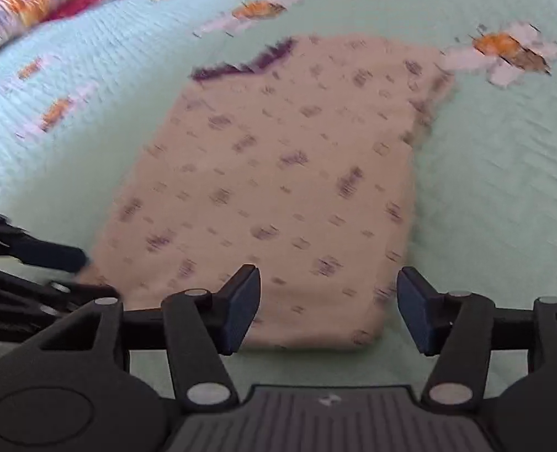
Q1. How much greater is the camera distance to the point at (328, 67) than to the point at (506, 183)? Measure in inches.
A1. The gap is 4.2 inches.

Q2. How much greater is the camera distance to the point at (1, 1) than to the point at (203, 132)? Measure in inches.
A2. The gap is 22.2 inches.

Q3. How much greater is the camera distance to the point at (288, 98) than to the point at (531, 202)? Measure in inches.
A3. The gap is 4.2 inches.

